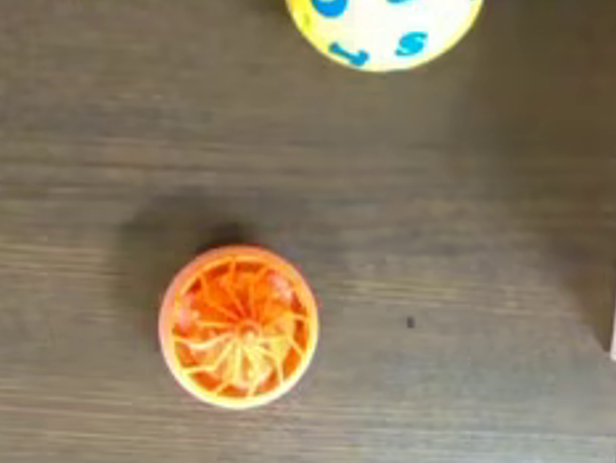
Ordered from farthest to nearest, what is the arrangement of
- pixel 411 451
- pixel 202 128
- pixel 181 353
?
pixel 411 451 → pixel 202 128 → pixel 181 353

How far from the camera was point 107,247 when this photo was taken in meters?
0.294

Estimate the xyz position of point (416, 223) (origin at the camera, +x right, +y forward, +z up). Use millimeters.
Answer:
(39, 322, 3)

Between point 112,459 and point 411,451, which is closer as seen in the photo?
point 112,459

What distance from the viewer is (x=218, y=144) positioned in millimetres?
303

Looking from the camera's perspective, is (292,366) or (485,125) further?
(485,125)

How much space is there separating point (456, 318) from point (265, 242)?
77 mm

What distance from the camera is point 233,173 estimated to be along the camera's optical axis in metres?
0.304

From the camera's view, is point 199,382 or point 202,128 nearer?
point 199,382

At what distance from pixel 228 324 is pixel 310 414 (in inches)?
2.21

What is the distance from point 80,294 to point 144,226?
0.032 metres

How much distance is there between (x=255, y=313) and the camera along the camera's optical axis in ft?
0.920

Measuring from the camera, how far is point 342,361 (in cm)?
31.6

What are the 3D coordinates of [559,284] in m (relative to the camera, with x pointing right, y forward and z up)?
(0.093, 0.337, -0.019)

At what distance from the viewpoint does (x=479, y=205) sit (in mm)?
328

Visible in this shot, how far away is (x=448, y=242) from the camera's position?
0.325 m

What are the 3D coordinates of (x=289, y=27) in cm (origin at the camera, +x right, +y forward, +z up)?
(-0.7, 30.8, 7.4)

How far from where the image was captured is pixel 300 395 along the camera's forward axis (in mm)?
313

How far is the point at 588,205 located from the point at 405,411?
10.5 cm

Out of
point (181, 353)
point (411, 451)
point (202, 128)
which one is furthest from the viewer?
point (411, 451)

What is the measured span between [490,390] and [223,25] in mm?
165

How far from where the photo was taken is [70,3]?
0.288 metres

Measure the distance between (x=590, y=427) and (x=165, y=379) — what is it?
0.161 m
